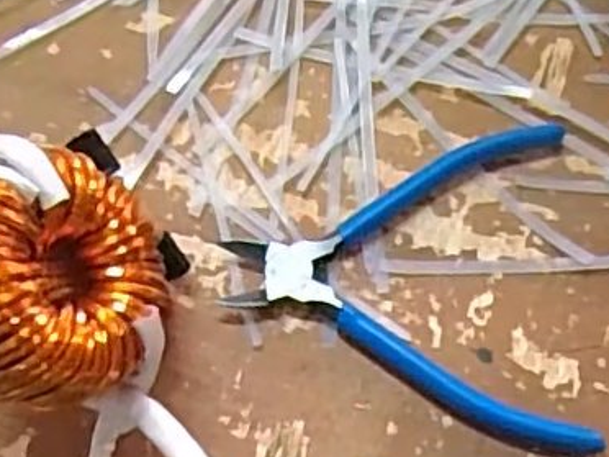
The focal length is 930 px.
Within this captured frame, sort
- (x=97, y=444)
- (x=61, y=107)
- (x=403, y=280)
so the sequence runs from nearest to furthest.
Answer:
(x=97, y=444)
(x=403, y=280)
(x=61, y=107)

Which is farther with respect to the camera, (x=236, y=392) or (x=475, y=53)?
(x=475, y=53)

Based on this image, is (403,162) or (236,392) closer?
(236,392)

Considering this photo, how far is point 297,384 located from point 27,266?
11.2 centimetres

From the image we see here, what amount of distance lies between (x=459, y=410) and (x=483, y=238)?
75 mm

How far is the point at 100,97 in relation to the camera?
16.11 inches

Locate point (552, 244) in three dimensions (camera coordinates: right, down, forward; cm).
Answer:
(9.8, 0.6, 36.6)

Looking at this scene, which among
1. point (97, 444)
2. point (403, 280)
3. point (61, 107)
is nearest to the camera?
point (97, 444)

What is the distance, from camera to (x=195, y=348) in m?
0.354

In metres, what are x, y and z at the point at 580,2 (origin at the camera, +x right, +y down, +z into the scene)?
(0.125, -0.102, 0.418)

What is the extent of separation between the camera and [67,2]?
439mm

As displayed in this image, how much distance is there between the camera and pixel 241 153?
39.2 centimetres

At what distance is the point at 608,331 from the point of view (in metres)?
0.349

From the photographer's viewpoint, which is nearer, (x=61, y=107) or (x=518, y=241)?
(x=518, y=241)

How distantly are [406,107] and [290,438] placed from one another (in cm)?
14.9

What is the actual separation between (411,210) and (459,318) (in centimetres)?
5.0

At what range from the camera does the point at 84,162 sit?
31.3cm

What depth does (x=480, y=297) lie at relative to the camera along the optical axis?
35.8cm

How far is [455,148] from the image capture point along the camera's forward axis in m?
0.384

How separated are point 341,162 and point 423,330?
0.262 ft

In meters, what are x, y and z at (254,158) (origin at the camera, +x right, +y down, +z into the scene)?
(-0.021, -0.029, 0.391)

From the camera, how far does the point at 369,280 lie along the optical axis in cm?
36.3

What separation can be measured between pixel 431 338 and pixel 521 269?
1.83 inches
